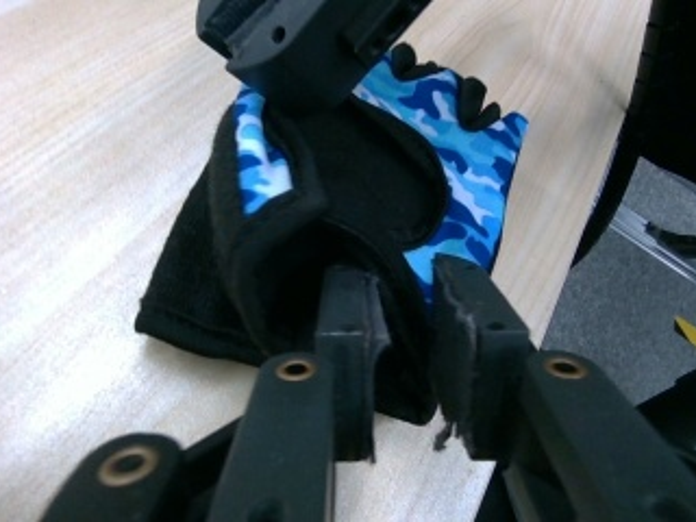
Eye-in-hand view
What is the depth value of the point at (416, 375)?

roughly 94 mm

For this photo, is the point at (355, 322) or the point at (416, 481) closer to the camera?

the point at (355, 322)

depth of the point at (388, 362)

roughly 94 mm

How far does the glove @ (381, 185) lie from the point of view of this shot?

roughly 127 mm

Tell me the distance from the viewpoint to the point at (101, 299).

roughly 114 mm

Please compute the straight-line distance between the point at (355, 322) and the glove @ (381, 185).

roughly 62 mm

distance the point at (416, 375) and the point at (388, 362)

roughly 6 mm

